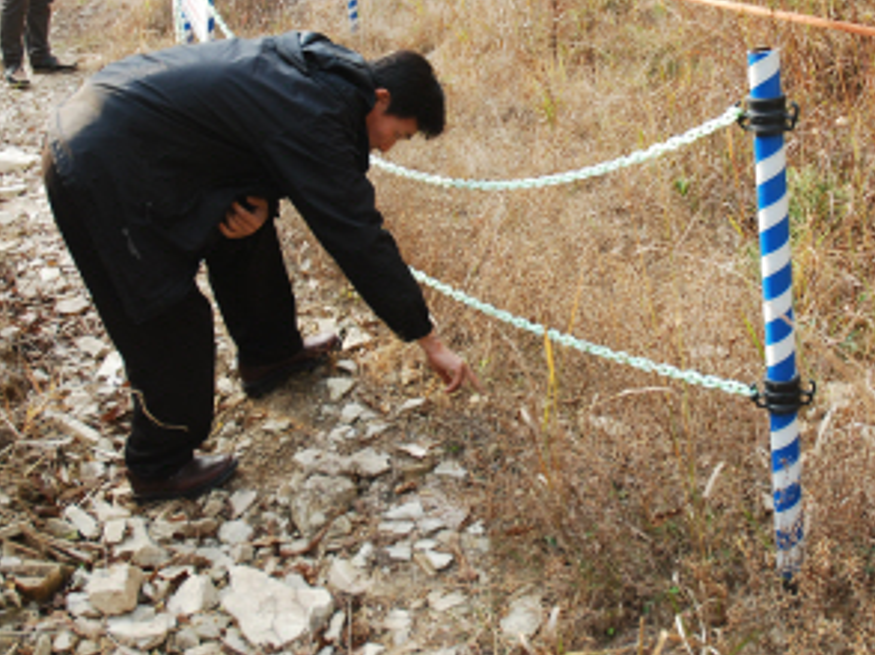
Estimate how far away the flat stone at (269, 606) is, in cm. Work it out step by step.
Edges: (220, 603), (333, 603)
Physical size: about 30.8 cm
Apparent size = 333 - 220 = 113 px
Focal length: about 890 px
Distance = focal length * physical size / apparent size = 890 * 30.8 / 113 = 242.6 cm
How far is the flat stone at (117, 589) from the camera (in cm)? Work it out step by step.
Edges: (85, 588), (140, 588)
Physical size: about 15.1 cm
Apparent size = 140 - 85 = 55 px
Distance = focal length * physical size / apparent size = 890 * 15.1 / 55 = 244.3 cm
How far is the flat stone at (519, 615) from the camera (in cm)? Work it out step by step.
Edges: (522, 596), (522, 642)
Physical size: about 11.9 cm
Apparent size = 642 - 596 = 46 px
Distance = focal length * physical size / apparent size = 890 * 11.9 / 46 = 230.2 cm
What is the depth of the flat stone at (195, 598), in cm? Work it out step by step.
Edges: (167, 600), (218, 600)
Physical size: about 13.9 cm
Apparent size = 218 - 167 = 51 px
Distance = focal length * physical size / apparent size = 890 * 13.9 / 51 = 242.6 cm
